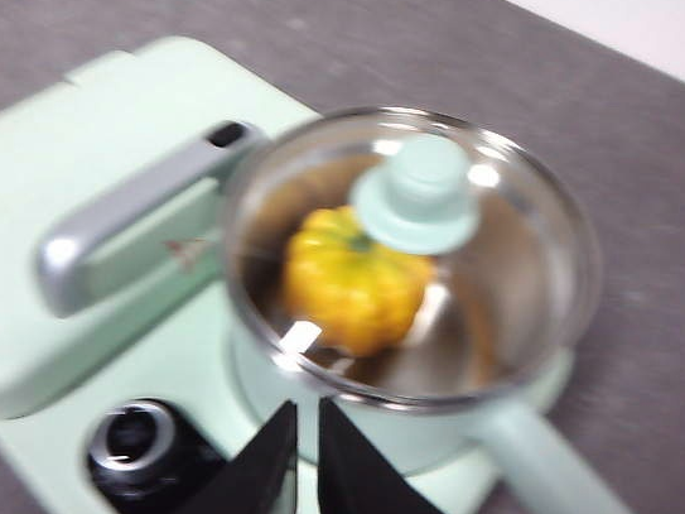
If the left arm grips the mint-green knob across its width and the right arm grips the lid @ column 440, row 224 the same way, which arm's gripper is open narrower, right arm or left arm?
left arm
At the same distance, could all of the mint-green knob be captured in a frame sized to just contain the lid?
yes
